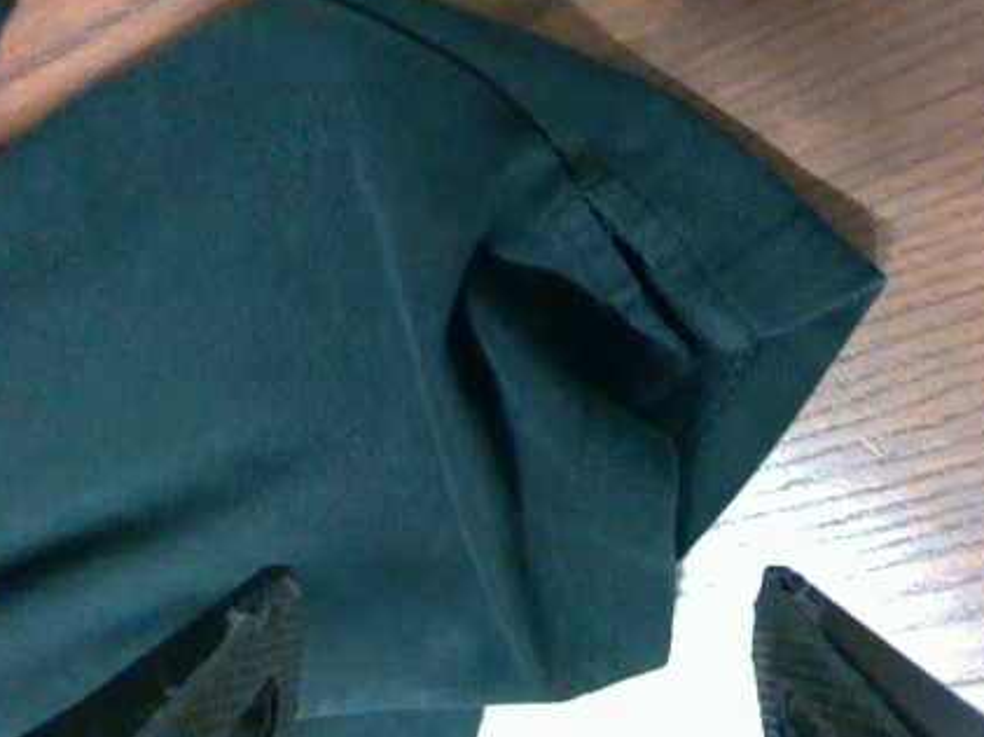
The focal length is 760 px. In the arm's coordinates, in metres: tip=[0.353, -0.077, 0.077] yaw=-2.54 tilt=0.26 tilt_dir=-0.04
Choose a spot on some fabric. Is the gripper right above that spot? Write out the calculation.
Fabric: at (375, 317)
Going straight down, the gripper lands at: (600, 421)
Error right in the picture ≈ -0.052 m
Error up in the picture ≈ 0.020 m
Picture right, in the arm's axes = (cos(yaw), sin(yaw)) = (cos(-2.54), sin(-2.54)) = (-0.824, -0.566)
Picture up, in the arm's axes = (-sin(yaw), cos(yaw)) = (0.566, -0.824)
Move = error right * picture right + error up * picture up = -0.052 * (-0.824, -0.566) + 0.020 * (0.566, -0.824) = (0.054, 0.013) m
Target = tip + move = (0.353, -0.077) + (0.054, 0.013) = (0.407, -0.064) m
Distance to move = sqrt(0.054^2 + 0.013^2) = 0.056 m
Lined up (within 0.02 m)? 0.056 >= 0.02, so no
